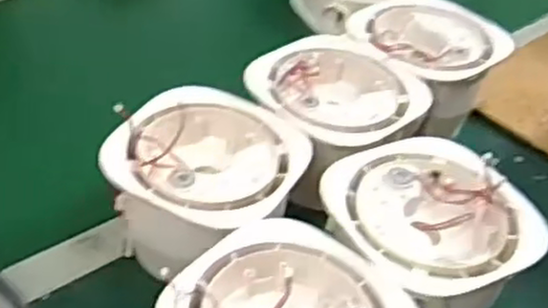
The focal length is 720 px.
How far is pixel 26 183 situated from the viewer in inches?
39.84

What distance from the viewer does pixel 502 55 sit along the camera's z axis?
0.700 metres

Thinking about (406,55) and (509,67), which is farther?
(509,67)

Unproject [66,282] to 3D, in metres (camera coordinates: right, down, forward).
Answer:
(-0.164, 0.102, 0.560)

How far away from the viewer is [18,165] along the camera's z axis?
1.017 m

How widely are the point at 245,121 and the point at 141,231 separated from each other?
122mm

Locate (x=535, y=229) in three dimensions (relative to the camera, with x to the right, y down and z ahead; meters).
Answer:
(0.181, 0.052, 0.512)

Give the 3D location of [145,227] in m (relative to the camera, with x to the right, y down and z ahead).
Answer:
(-0.097, 0.055, 0.539)

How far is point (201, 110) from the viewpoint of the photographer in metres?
0.574

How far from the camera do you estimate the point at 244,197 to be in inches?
20.42

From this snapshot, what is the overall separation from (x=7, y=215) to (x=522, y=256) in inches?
28.69

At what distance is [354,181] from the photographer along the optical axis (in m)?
0.541

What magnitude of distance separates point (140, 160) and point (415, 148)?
0.697 feet

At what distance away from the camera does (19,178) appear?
1011 mm

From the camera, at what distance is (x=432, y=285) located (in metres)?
0.474

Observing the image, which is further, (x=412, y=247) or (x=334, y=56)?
(x=334, y=56)

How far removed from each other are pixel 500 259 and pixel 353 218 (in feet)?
0.342

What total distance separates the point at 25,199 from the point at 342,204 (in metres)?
0.631

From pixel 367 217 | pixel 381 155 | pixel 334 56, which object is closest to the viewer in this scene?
pixel 367 217

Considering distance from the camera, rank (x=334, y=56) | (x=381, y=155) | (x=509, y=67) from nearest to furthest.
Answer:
(x=381, y=155)
(x=334, y=56)
(x=509, y=67)

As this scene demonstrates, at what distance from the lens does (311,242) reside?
1.590 feet

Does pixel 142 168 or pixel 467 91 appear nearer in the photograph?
pixel 142 168

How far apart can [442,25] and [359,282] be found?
360 mm
